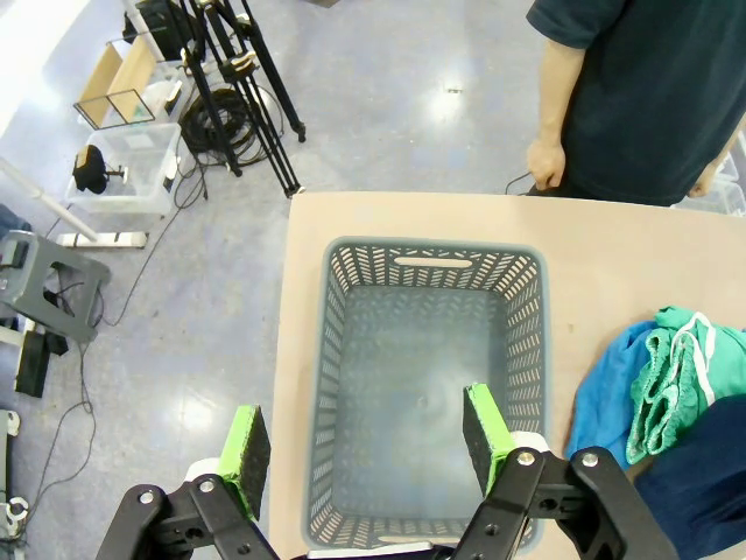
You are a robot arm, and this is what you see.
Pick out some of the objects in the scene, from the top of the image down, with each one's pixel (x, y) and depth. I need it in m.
1. black tripod: [223, 55]; 1.792 m
2. coiled black cable: [198, 132]; 1.662 m
3. clear plastic bin: [147, 152]; 1.663 m
4. clear plastic bin: [725, 197]; 1.447 m
5. gray plastic stool: [26, 259]; 1.100 m
6. gray plastic basket: [407, 324]; 0.509 m
7. blue cloth: [604, 411]; 0.431 m

